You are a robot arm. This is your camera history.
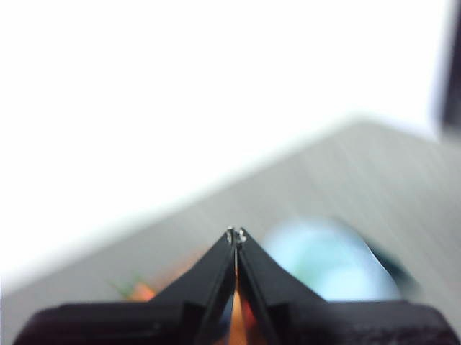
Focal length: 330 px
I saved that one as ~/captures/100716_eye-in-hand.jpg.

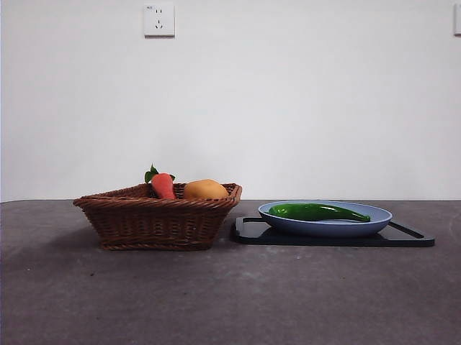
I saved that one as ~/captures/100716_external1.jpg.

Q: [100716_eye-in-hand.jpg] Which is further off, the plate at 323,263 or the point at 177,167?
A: The point at 177,167
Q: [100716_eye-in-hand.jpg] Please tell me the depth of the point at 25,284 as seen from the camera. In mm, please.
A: 619 millimetres
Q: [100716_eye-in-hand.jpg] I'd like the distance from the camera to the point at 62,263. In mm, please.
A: 657 millimetres
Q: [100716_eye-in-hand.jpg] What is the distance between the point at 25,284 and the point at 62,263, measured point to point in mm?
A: 70 millimetres
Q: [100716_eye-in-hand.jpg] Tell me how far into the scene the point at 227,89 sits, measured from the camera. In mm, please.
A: 783 millimetres
